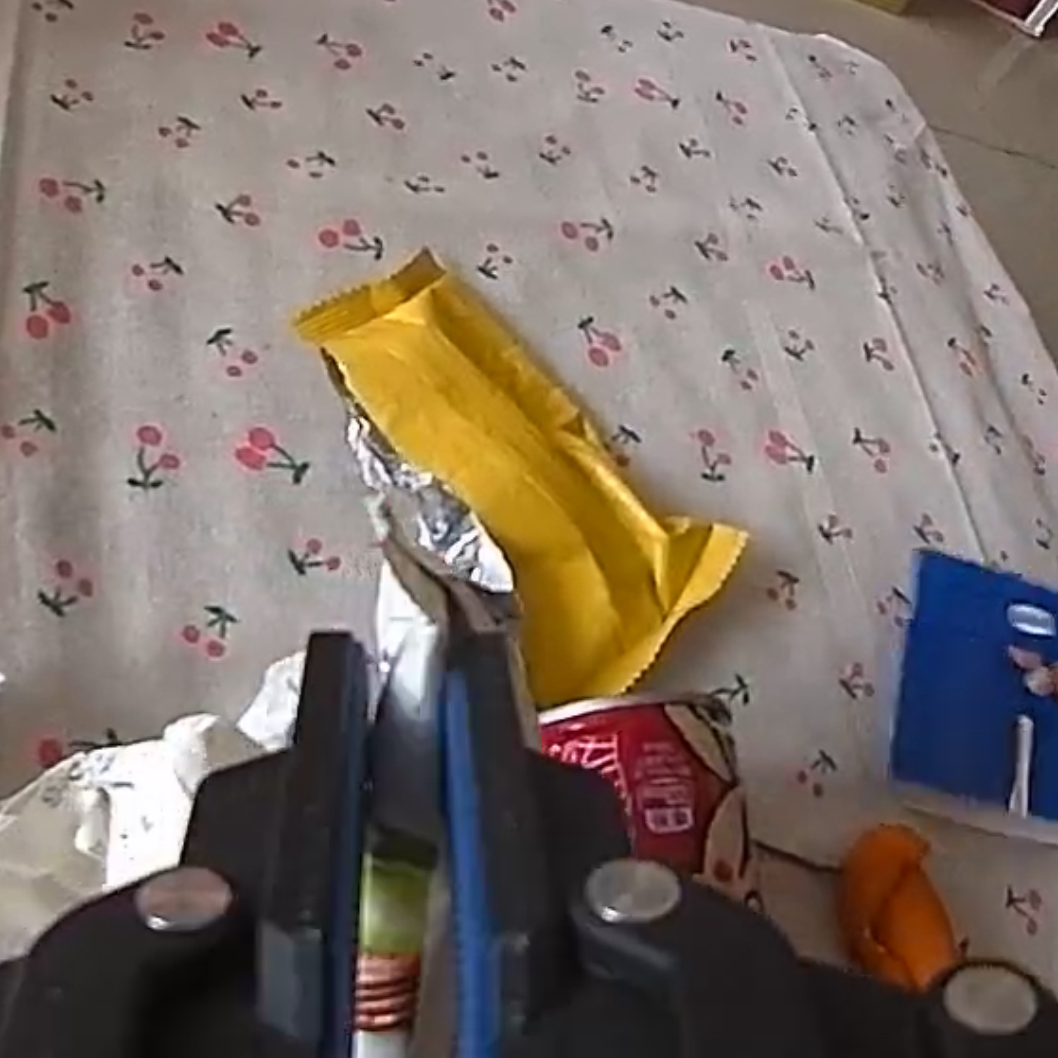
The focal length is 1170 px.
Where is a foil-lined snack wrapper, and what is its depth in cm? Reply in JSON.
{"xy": [405, 1005], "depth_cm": 10.2}
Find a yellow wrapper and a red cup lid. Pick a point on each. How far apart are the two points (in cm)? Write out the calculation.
Yellow wrapper: pixel (508, 474), depth ≈ 27.6 cm
Red cup lid: pixel (652, 773), depth ≈ 20.7 cm
Gap across the image ≈ 5.6 cm
Depth gap = 27.6 − 20.7 = 6.9 cm
Straight-line distance = √(gap across the image² + depth gap²) = √(5.6² + 6.9²) = 8.9 cm
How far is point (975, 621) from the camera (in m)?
0.30
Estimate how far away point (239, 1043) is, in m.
0.06
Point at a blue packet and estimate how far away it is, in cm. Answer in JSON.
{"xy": [1005, 703], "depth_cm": 28.3}
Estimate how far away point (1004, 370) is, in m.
0.41
